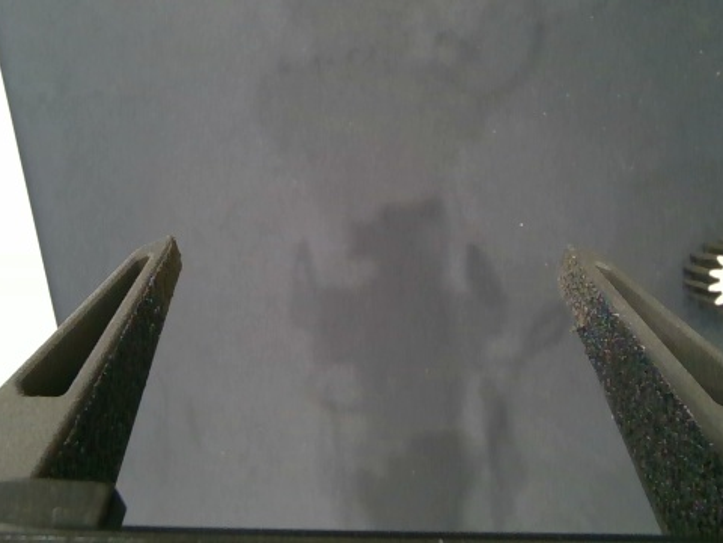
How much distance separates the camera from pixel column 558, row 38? about 0.29 meters
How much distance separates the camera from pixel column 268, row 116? about 0.30 meters
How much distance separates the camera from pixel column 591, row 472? about 0.32 meters
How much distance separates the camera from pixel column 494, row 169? about 0.30 meters
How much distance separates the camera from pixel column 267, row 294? about 0.32 meters
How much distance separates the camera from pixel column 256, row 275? about 0.32 meters
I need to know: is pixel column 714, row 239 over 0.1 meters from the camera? yes
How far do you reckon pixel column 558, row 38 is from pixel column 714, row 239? about 0.15 meters
